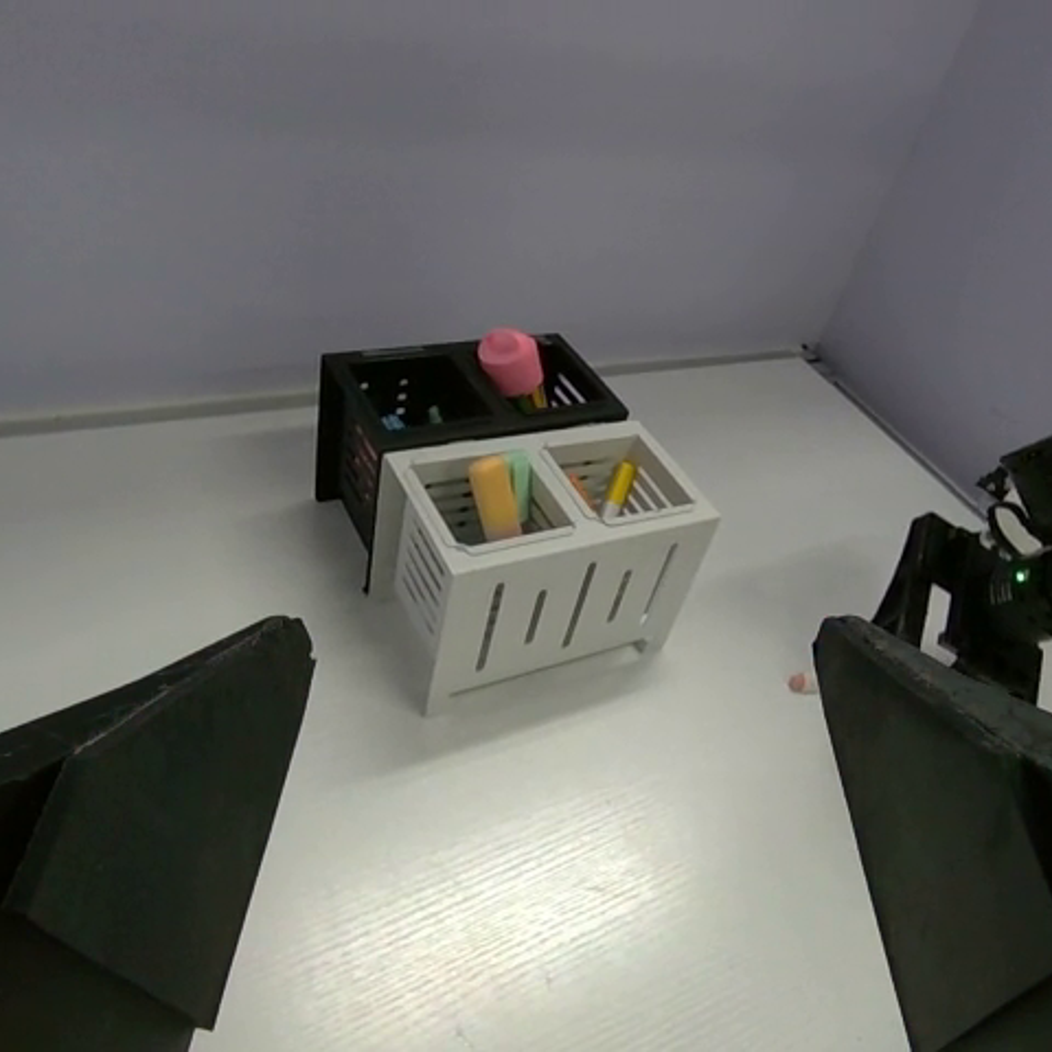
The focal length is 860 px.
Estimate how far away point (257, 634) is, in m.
0.132
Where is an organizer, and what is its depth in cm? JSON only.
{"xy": [584, 586], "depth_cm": 52.5}
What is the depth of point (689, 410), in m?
0.884
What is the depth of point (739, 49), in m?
0.754
